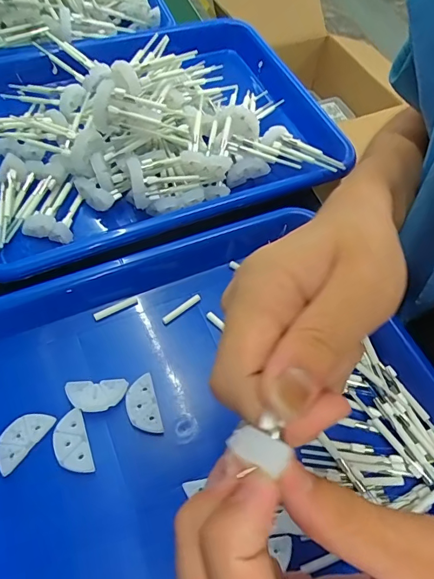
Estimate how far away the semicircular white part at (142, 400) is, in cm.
27.6
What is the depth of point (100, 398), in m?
0.273
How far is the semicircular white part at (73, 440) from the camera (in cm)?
26.1
